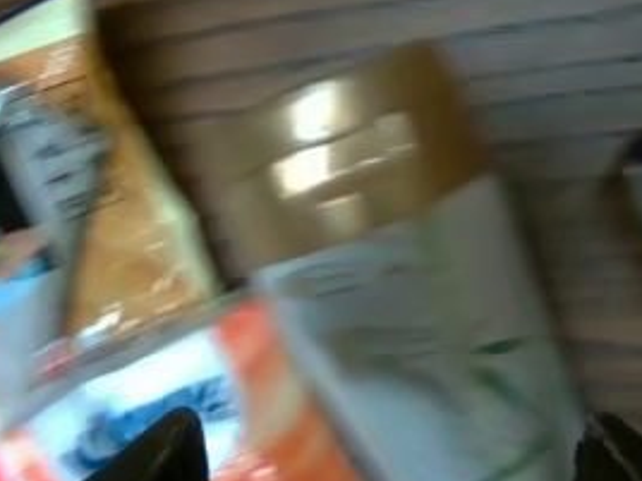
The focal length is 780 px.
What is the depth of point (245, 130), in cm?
12.7
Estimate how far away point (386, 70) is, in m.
0.123
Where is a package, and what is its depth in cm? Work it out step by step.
Position in the image: (362, 199)
Edges: (319, 394), (539, 301)
Size in the image = sqrt((539 - 319)^2 + (394 - 301)^2) = 239 px
True size: about 4.0 cm
Depth = focal length * true size / size in the image = 780 * 4.0 / 239 = 13.1 cm
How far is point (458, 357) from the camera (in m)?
0.120
